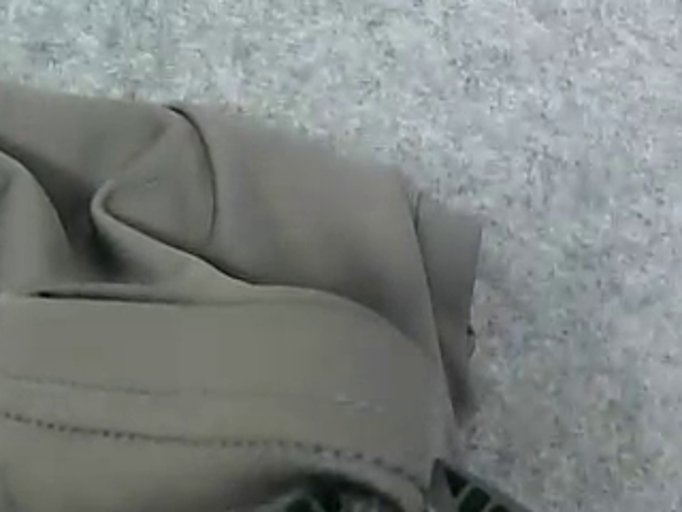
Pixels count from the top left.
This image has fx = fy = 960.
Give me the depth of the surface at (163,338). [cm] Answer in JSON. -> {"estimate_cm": 16.1}
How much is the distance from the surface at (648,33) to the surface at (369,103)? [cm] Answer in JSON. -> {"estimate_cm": 10.2}
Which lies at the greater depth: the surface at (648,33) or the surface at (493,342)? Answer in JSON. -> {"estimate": "surface at (648,33)"}
